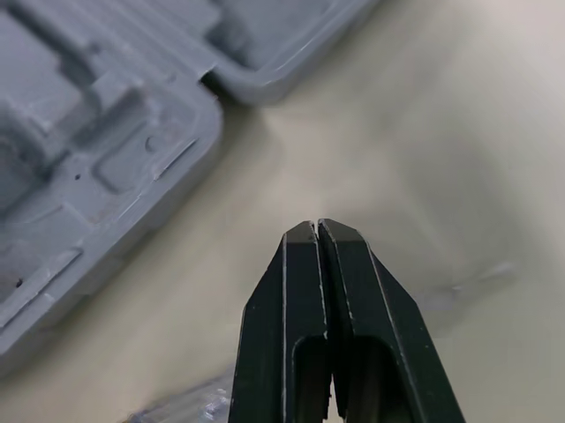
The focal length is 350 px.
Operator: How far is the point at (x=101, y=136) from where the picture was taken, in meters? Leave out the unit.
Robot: 0.11
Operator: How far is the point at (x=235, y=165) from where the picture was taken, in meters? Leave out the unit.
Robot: 0.12
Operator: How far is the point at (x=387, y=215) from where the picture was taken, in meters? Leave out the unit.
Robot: 0.12
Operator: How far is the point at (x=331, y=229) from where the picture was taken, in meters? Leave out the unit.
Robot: 0.08
